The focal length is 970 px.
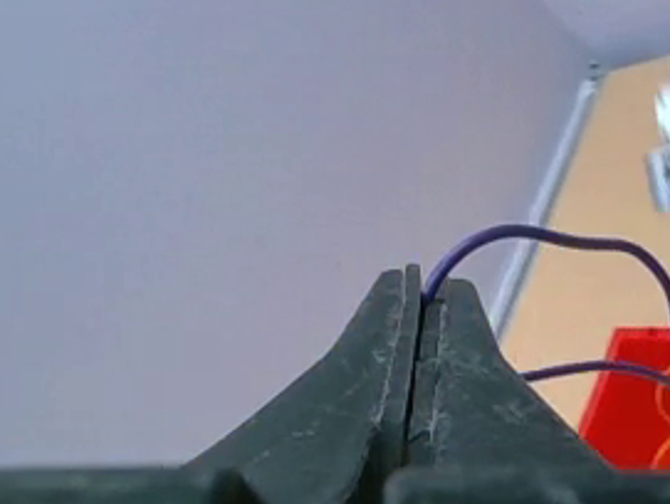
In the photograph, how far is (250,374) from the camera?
76.0cm

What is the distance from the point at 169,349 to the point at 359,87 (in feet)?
0.912

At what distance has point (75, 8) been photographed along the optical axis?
27.31 inches

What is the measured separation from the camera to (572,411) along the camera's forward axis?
0.758m

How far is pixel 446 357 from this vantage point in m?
0.106

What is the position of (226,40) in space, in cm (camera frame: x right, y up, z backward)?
(-8.4, 16.5, -76.3)

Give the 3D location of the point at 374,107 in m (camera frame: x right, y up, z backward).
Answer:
(0.035, 0.127, -0.846)

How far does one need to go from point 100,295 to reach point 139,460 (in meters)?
0.118

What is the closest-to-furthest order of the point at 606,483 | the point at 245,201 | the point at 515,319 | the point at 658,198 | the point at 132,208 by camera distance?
the point at 606,483
the point at 658,198
the point at 132,208
the point at 245,201
the point at 515,319

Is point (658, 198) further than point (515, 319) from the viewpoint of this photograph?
No

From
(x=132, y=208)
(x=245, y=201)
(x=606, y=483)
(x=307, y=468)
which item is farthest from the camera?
(x=245, y=201)

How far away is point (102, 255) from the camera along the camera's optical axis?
698 millimetres

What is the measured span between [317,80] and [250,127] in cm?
8.0

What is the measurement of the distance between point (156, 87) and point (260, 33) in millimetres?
105

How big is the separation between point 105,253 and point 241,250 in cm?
10.7

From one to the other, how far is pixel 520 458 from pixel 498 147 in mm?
876

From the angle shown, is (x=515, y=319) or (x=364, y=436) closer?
(x=364, y=436)

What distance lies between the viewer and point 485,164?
0.924 meters

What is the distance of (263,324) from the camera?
0.770m

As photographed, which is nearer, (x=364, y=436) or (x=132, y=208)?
(x=364, y=436)

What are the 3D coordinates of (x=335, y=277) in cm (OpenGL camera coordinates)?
(0.2, -2.1, -81.2)

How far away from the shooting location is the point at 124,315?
70.4 cm

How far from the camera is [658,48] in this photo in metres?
0.965
